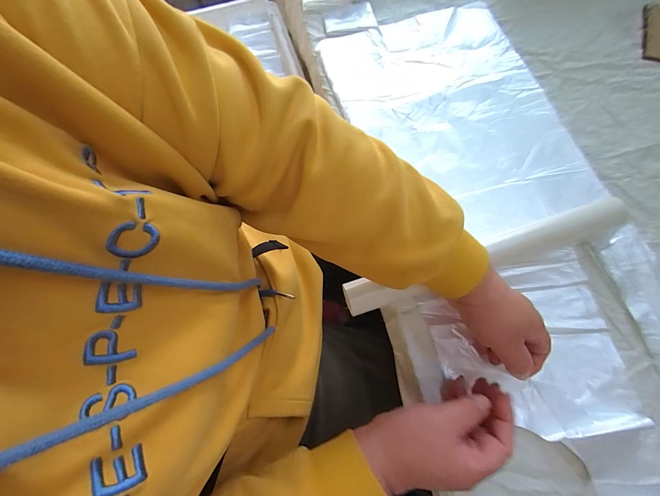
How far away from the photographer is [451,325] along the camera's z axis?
359 millimetres

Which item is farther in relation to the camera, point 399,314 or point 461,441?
point 399,314

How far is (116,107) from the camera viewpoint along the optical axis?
0.489 feet

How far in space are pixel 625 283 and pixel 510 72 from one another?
1.141ft

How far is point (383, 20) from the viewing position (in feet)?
1.77

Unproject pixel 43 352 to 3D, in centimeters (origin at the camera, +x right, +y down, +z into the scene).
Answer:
(-13.3, 4.9, 14.1)

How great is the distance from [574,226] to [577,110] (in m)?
0.23

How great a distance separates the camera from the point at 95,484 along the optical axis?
0.14 metres

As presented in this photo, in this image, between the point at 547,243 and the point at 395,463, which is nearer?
the point at 395,463

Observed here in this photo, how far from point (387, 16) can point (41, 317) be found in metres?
0.64

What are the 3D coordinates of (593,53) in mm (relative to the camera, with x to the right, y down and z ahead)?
(430, -317, 494)

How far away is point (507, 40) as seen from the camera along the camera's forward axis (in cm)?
50.2

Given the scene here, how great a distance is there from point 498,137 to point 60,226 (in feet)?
1.65

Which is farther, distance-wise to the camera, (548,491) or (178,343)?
(548,491)

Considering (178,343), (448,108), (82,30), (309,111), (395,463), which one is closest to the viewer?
(82,30)

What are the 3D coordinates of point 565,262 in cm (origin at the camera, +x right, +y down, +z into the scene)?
(29.3, 1.8, 37.7)

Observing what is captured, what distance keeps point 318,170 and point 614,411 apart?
39.4 centimetres

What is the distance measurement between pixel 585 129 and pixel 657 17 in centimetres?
27.9

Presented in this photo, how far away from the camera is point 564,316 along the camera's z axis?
1.181ft

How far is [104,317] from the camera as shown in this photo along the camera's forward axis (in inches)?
6.25

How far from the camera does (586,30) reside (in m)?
0.52

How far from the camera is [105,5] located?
14.6 centimetres

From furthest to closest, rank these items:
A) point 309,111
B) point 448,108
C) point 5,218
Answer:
point 448,108 → point 309,111 → point 5,218
